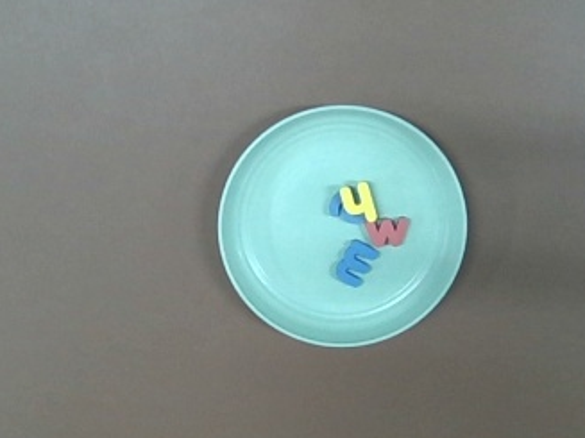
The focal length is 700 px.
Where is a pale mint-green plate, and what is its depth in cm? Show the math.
Pixel: (283, 244)
Endpoints: (219, 226), (466, 226)
Size in the image = 466 − 219 = 247 px
Actual size ≈ 19.8 cm
Depth = focal length × actual size / size in the image = 700 × 19.8 / 247 = 56.1 cm
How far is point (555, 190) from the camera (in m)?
0.573
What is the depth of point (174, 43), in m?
0.549
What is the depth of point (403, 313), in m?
0.581
